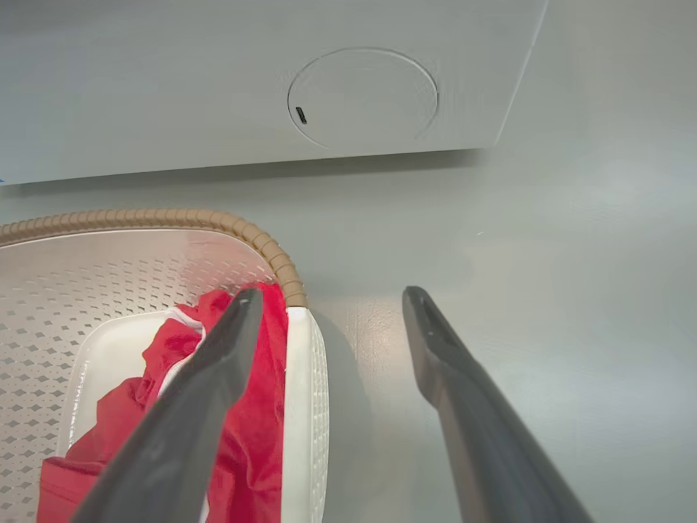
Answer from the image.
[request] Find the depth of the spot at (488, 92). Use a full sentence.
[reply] The camera sees the spot at (488, 92) at a depth of 7.9 inches.
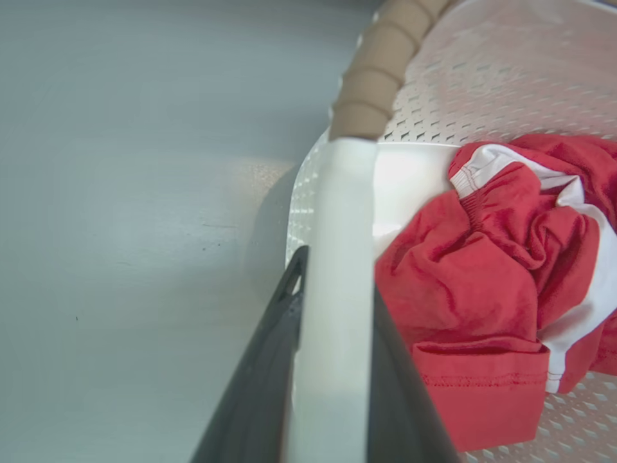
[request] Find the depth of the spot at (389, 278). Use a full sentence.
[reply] The camera sees the spot at (389, 278) at a depth of 7.6 inches.
